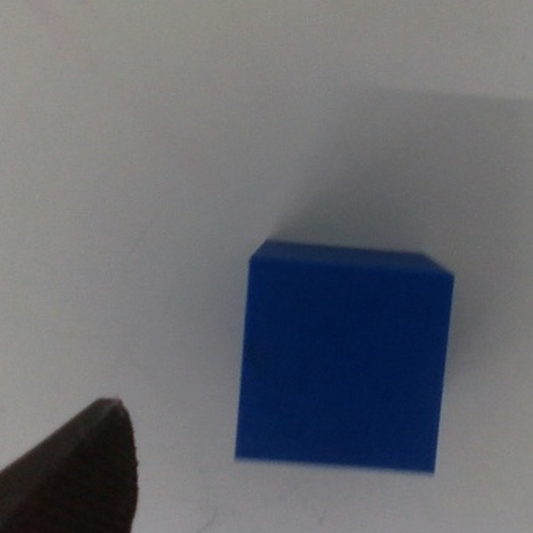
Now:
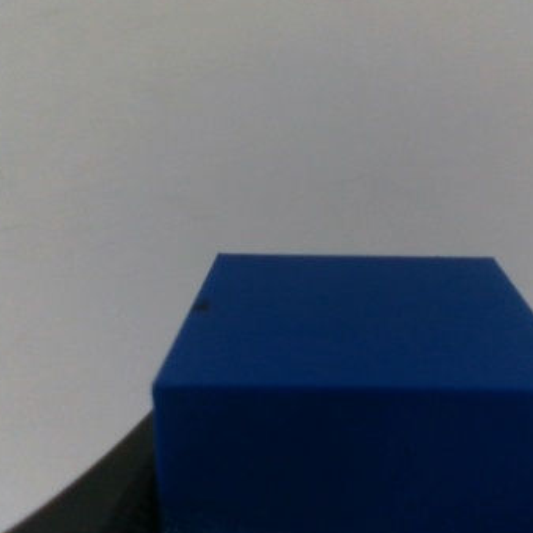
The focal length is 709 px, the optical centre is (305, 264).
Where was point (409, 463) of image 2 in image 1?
moved
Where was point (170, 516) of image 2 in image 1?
on the gripper
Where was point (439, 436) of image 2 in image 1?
moved
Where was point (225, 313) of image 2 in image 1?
on the gripper
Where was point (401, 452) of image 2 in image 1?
moved
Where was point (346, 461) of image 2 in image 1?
moved
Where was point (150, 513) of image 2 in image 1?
on the gripper
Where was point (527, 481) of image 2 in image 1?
on the gripper
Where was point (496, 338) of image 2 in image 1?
on the gripper
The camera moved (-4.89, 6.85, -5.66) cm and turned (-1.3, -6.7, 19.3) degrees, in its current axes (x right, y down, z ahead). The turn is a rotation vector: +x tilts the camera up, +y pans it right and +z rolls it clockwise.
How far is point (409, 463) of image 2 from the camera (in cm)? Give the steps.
In image 1: it moved, so can't triangulate
Estimated depth ~ 8.8 cm
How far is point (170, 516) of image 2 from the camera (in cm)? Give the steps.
In image 1: it moves with the camera, so can't triangulate
Estimated depth ~ 9.1 cm
